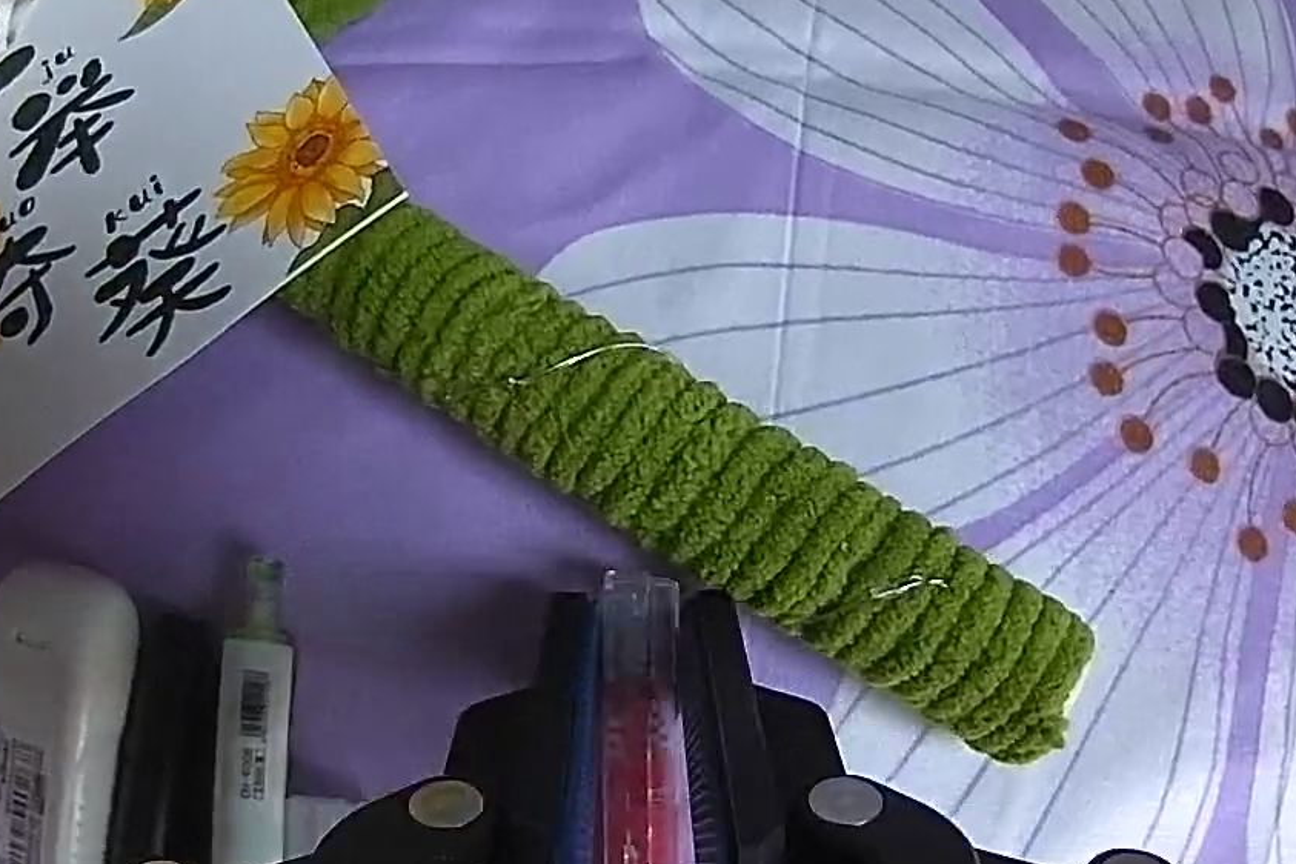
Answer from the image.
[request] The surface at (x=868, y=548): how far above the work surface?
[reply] It's 2.0 cm up.
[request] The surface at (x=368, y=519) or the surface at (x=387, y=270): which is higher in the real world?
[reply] The surface at (x=387, y=270) is higher.
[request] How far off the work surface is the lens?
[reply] The camera is at 13.1 cm.
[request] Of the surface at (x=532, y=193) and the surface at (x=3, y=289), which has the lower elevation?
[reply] The surface at (x=532, y=193) is lower.
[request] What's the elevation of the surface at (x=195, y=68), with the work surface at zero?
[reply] It's 3.2 cm up.
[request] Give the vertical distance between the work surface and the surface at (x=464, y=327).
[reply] Its height is 2.4 cm.
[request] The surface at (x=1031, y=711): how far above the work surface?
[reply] It's 1.8 cm up.
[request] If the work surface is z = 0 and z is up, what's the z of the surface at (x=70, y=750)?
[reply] Its height is 1.6 cm.
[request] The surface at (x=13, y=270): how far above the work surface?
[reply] It's 2.8 cm up.
